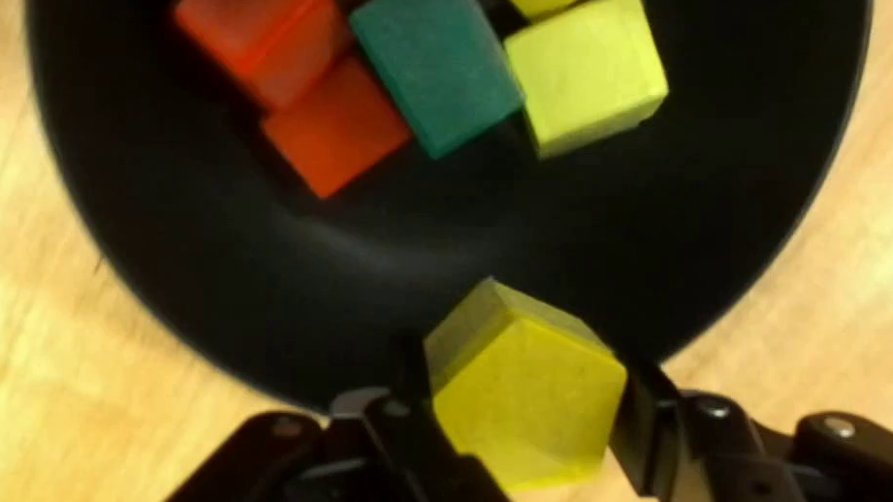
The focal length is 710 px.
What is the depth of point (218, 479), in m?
0.104
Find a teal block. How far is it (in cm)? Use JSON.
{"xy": [439, 61], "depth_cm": 17.4}
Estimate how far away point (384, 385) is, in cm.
19.7
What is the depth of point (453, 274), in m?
0.222
